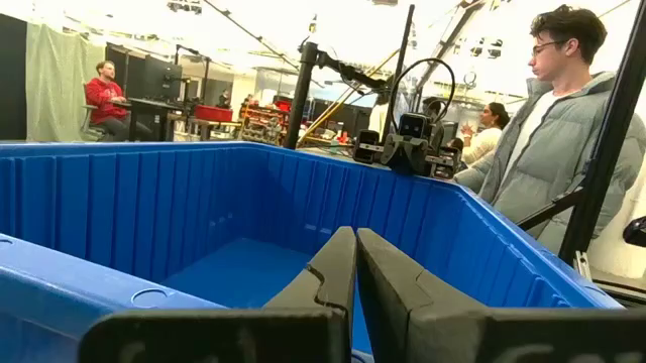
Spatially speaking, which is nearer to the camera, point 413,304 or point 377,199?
point 413,304

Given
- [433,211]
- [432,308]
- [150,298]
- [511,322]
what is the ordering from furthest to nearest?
1. [433,211]
2. [150,298]
3. [432,308]
4. [511,322]

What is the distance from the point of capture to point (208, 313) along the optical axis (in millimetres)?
35

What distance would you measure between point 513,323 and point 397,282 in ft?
0.11

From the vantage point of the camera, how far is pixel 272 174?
1.399 ft

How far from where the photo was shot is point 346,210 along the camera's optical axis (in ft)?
1.35

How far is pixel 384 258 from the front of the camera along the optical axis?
8.0 cm

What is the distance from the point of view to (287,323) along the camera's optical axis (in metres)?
0.04

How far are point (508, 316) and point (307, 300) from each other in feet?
0.12

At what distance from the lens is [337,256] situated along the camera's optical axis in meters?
0.08

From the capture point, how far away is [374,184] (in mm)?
405

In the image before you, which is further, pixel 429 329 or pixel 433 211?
pixel 433 211

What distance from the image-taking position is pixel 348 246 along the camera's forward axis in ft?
0.29

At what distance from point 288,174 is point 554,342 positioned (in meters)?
0.40

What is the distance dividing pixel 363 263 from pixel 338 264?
15mm

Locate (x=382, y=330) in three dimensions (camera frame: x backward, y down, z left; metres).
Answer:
(-0.075, 0.034, -0.013)

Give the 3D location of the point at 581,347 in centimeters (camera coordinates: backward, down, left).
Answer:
(-3.6, 1.8, -2.8)
